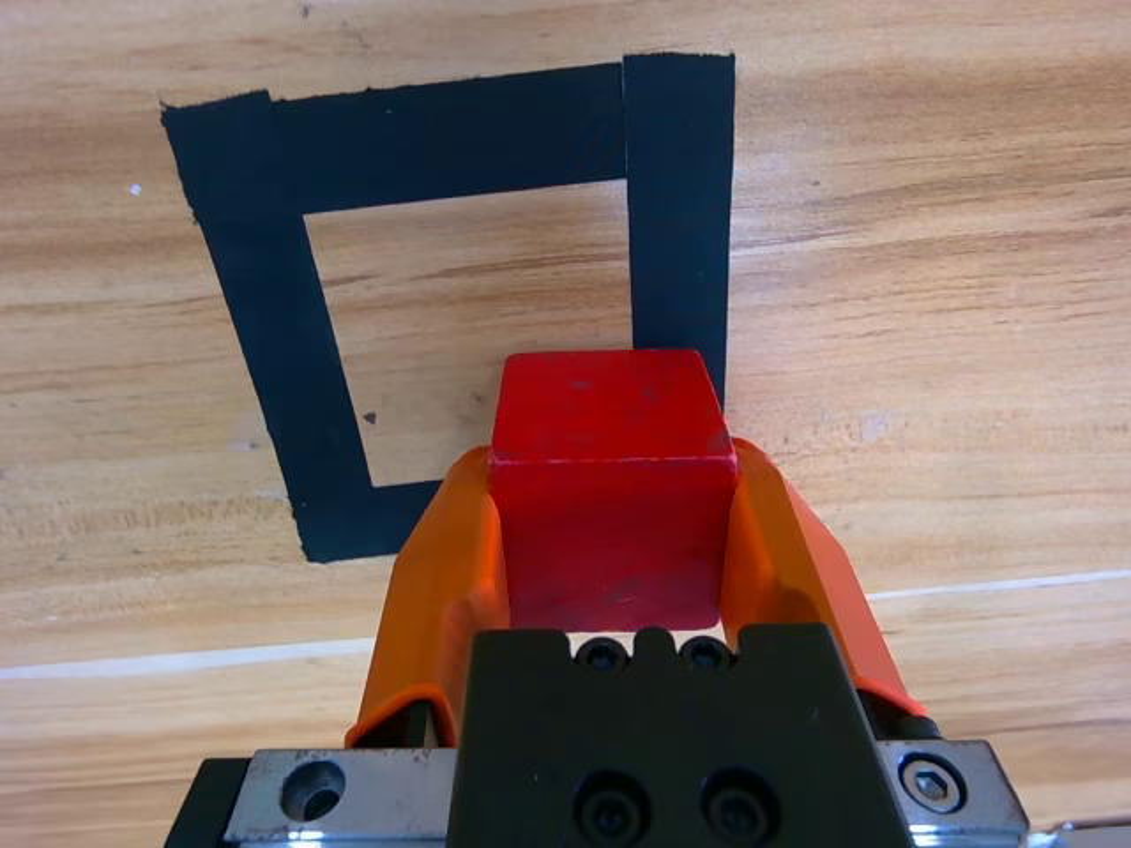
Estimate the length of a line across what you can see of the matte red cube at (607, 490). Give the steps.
Physical size ≈ 3.9 cm
Edges: (492, 490), (734, 490)
Size in pixels = 734 - 492 = 242 px
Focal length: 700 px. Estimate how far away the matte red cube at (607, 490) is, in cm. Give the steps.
Depth = focal length · physical size / size in pixels = 700 · 3.9 / 242 = 11.3 cm
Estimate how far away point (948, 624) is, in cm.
18.9
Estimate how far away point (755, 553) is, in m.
0.102
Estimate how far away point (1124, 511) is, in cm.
17.2
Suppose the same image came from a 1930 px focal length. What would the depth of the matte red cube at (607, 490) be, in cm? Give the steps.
Depth = focal length · physical size / size in pixels = 1930 · 3.9 / 242 = 31.1 cm
